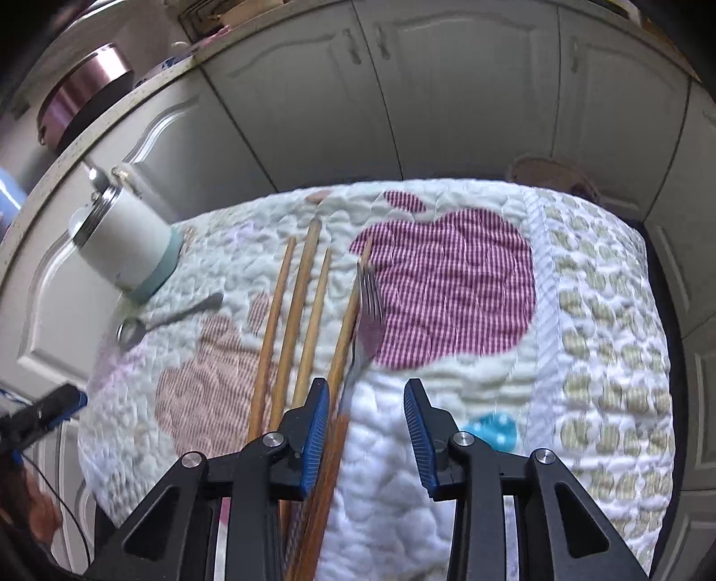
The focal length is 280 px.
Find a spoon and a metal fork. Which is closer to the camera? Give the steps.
Spoon: at (130, 334), depth ≈ 23.9 cm
Metal fork: at (369, 334), depth ≈ 16.1 cm
Compare the depths: 16.1 < 23.9
Closer to the camera: metal fork
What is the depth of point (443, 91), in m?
0.481
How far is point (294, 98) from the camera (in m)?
0.563
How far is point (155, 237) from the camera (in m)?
0.235
